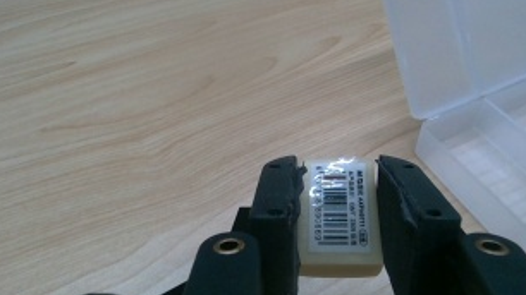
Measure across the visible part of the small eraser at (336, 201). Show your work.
True size ≈ 3.2 cm
Edges: (334, 160), (341, 277)
Apparent size = √((341 − 334)² + (277 − 160)²) = 117 px
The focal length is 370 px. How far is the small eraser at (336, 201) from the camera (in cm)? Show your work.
Distance = focal length × true size / apparent size = 370 × 3.2 / 117 = 10.1 cm
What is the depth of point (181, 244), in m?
0.161
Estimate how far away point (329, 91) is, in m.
0.224
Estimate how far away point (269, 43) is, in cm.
25.5
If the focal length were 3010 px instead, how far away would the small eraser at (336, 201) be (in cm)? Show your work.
Distance = focal length × true size / apparent size = 3010 × 3.2 / 117 = 82.3 cm
